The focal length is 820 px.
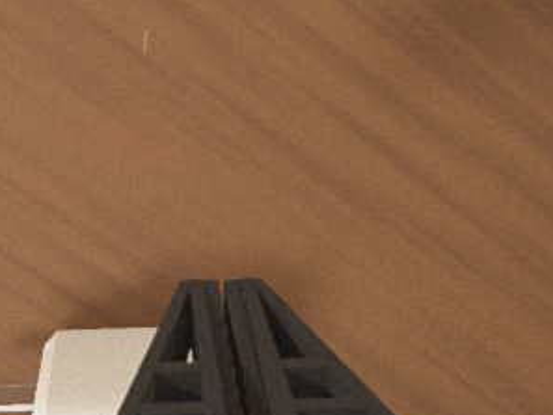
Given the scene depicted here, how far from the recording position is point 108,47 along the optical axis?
0.543 feet

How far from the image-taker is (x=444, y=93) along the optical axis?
18.2 cm

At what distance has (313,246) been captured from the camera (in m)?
0.192

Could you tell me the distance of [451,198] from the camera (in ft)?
0.632

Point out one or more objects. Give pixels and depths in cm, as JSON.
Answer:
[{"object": "charger", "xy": [62, 402], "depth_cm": 16.1}]

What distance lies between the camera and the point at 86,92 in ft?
0.553
